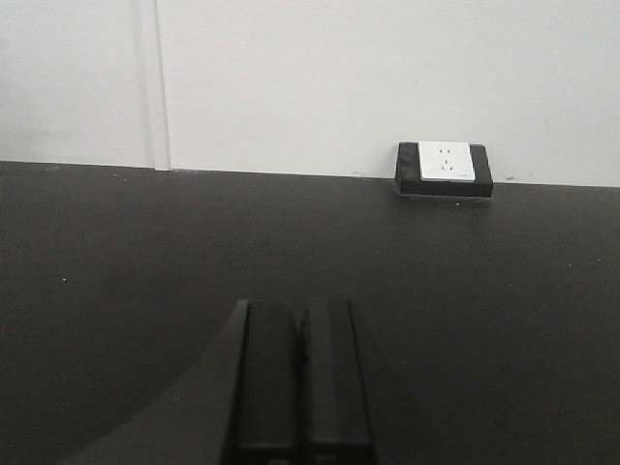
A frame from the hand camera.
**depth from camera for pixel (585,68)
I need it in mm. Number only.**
769

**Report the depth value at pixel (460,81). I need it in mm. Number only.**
790

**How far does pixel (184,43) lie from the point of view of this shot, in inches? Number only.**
30.7

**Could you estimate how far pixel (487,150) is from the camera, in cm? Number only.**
83.3

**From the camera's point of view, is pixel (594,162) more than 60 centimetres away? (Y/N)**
Y

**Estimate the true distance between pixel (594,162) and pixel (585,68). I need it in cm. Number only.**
16.4

